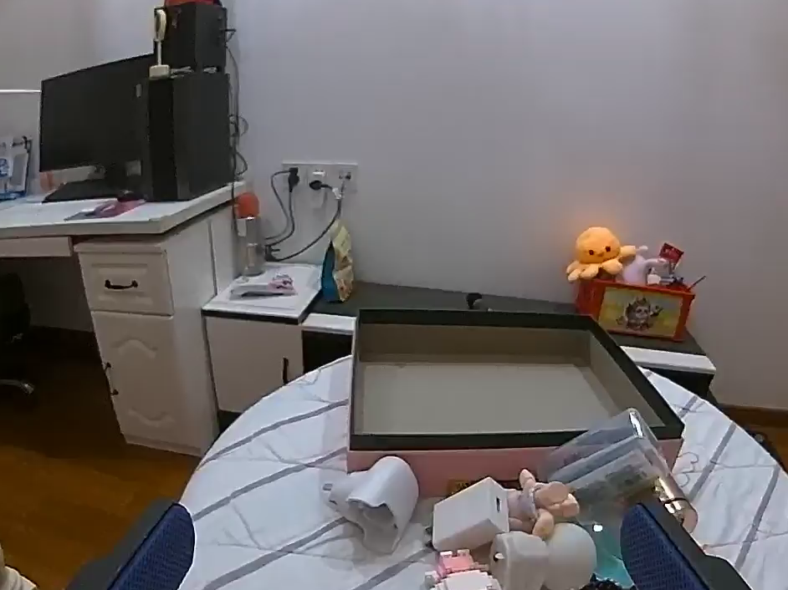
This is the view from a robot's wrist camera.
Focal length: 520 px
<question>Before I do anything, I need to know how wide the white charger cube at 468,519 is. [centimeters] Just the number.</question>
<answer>6</answer>
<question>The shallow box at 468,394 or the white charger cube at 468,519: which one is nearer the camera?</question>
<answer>white charger cube</answer>
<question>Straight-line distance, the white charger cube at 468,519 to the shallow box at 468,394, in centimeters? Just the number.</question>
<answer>21</answer>
